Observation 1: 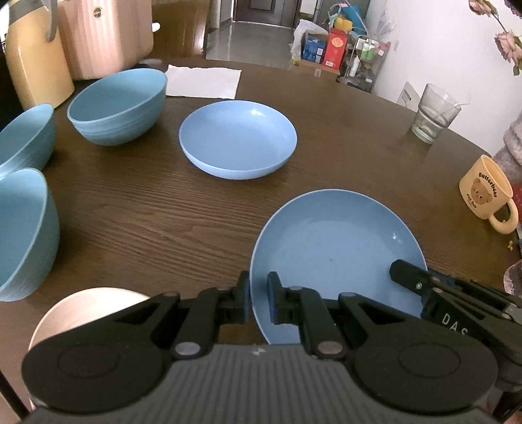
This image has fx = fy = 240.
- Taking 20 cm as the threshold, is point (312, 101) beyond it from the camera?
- yes
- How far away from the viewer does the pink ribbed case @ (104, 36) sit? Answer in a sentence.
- The z-distance from the camera to the pink ribbed case @ (104, 36) is 31.1 cm.
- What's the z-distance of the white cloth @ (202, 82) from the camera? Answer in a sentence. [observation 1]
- By my estimate, the white cloth @ (202, 82) is 41.0 cm from the camera.
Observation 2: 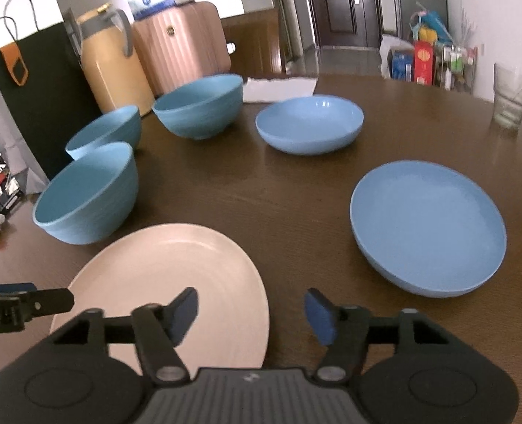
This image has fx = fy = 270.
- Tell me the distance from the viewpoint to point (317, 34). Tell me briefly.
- Measured from the camera, point (317, 34) is 392.1 cm away.
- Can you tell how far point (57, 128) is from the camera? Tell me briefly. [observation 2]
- Point (57, 128) lies at roughly 44.0 cm from the camera.
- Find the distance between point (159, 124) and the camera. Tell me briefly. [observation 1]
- The photo places point (159, 124) at a depth of 32.8 cm.
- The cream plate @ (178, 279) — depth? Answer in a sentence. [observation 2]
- Measured from the camera, the cream plate @ (178, 279) is 21.9 cm away.
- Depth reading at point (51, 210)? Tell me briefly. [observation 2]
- Looking through the camera, point (51, 210) is about 27.8 cm away.
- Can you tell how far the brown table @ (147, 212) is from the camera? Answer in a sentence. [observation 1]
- From where the picture was taken, the brown table @ (147, 212) is about 24.5 cm away.
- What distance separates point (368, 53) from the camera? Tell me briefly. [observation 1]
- The z-distance from the camera to point (368, 53) is 134.1 cm.
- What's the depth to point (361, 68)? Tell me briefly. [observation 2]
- Measured from the camera, point (361, 68) is 302.1 cm away.
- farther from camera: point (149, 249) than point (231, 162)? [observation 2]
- no
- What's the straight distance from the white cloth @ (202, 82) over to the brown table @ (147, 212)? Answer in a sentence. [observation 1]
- Measured point to point, the white cloth @ (202, 82) and the brown table @ (147, 212) are 30.5 cm apart.
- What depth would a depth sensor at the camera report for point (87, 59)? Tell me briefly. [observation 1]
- The camera sees point (87, 59) at a depth of 35.1 cm.
